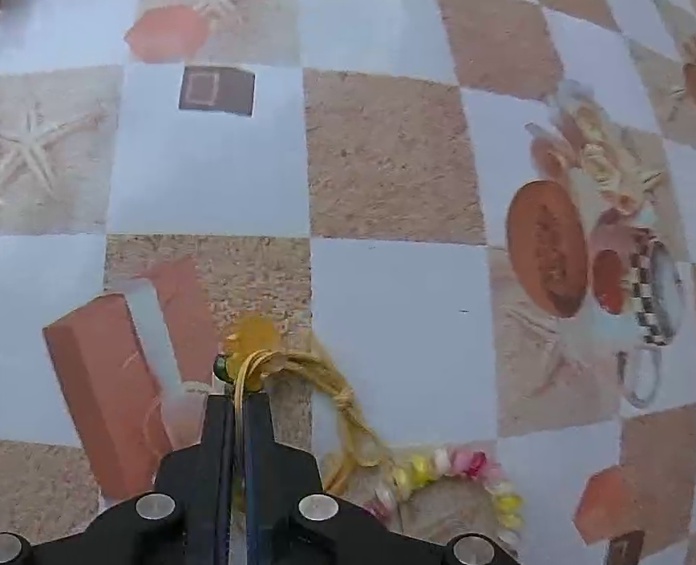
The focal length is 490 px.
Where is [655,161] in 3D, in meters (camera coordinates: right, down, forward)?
(0.163, -0.060, 0.215)

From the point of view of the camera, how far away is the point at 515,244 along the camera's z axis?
0.587ft

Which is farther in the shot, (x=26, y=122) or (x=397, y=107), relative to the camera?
(x=397, y=107)

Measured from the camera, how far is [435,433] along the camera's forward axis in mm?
156

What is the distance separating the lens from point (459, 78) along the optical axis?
19.0cm

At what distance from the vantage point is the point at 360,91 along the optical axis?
0.176 meters

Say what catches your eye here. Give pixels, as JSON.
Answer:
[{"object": "flower-bead bracelet", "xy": [435, 474]}]

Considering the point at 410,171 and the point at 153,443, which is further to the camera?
the point at 410,171

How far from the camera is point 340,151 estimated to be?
0.168 meters

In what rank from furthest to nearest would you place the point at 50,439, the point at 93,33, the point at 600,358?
the point at 600,358
the point at 93,33
the point at 50,439

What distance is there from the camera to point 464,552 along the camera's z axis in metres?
0.070

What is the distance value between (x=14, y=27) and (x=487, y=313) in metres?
0.213

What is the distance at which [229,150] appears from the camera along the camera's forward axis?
0.157m

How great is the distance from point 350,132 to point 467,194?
48mm

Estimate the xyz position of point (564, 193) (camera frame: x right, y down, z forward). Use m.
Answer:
(0.092, -0.036, 0.191)

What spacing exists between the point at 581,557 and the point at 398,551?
0.477ft

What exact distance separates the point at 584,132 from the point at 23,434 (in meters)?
0.251

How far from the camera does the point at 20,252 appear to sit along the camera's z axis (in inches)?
5.20
